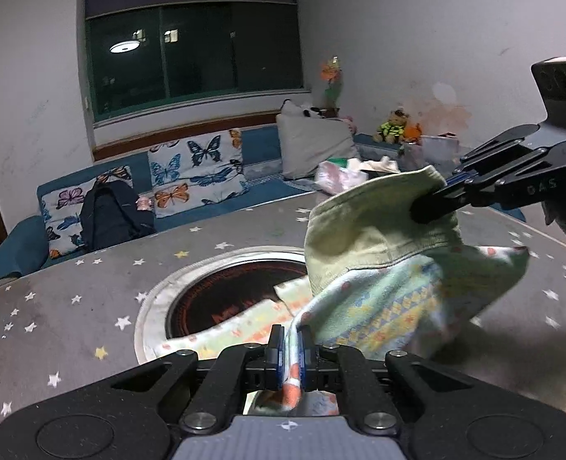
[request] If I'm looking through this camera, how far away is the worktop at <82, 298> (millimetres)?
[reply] Approx. 426 millimetres
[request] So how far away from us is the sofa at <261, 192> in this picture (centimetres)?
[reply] Approx. 193 centimetres
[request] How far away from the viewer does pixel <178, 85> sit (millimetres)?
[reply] Approx. 2473 millimetres
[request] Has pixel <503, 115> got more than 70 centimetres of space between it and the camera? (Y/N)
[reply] Y
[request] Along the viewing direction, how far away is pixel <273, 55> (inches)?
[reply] Approx. 109 inches
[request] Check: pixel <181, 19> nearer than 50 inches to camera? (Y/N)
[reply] N
